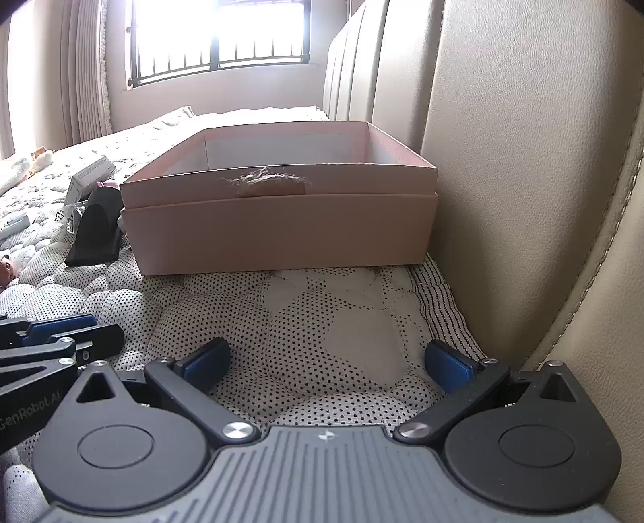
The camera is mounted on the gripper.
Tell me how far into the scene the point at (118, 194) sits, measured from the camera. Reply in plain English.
The camera is 0.221 m from the point at (118, 194).
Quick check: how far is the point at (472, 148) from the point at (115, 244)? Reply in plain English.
My estimate is 0.273 m.
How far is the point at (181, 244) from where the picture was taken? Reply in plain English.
It's roughly 0.174 m from the lens.
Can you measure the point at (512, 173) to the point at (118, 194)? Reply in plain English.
approx 0.300 m
